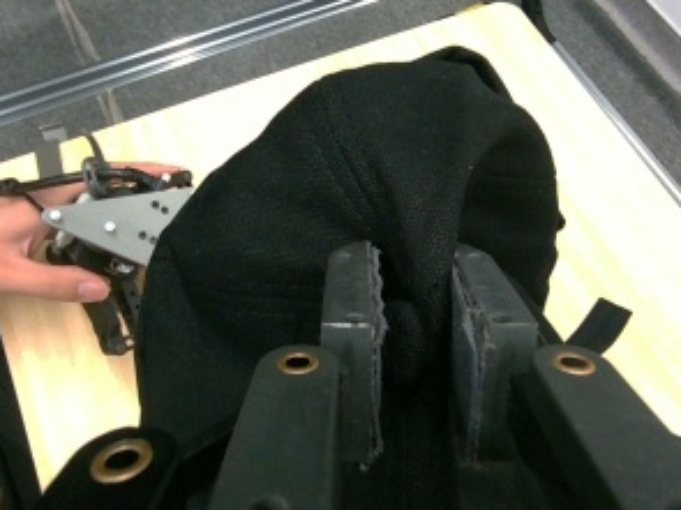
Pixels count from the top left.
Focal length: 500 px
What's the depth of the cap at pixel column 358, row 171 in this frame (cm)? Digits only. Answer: 11.9
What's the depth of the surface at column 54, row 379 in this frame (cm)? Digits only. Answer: 39.3
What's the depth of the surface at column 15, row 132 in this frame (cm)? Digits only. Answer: 118.6
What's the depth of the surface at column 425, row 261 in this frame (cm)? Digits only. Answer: 9.8
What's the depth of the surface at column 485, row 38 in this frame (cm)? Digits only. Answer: 54.9
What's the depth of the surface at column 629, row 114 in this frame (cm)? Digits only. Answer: 129.4
